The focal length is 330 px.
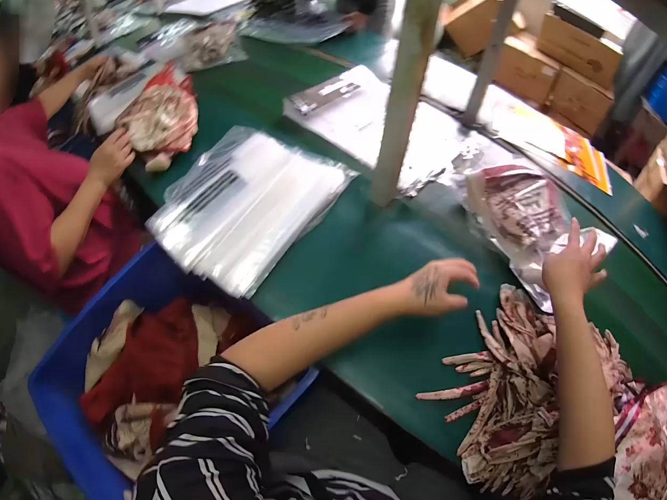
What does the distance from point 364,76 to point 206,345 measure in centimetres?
84.8

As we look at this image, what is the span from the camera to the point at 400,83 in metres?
0.422

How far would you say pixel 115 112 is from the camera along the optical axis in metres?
0.775

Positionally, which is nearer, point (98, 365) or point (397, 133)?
point (397, 133)

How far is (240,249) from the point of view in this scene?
0.565 meters

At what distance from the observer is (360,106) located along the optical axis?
0.794 metres

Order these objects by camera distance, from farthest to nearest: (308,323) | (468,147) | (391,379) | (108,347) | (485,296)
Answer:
(468,147) → (108,347) → (485,296) → (391,379) → (308,323)

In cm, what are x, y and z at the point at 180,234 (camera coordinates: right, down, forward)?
(-29.2, -3.1, 57.8)

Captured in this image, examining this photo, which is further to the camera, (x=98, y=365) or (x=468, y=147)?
(x=468, y=147)

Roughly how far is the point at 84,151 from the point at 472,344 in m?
1.347

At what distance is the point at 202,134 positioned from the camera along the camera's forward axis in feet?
2.674

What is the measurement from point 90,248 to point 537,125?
4.274 ft

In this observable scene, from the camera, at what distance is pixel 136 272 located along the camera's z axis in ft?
2.544

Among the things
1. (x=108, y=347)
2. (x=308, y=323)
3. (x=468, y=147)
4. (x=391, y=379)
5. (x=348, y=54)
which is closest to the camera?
(x=308, y=323)

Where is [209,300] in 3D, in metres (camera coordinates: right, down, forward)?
(-0.348, 0.137, 0.868)

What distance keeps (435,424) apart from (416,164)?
555 mm

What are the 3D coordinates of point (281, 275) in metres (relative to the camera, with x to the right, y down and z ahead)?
(-0.095, 0.047, 0.597)

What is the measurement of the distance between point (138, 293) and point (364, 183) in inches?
26.35

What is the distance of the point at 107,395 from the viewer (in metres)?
0.578

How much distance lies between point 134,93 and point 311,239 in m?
0.837

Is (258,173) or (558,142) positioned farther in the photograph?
(558,142)

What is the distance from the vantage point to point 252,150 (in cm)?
69.0

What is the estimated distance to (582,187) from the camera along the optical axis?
721 mm
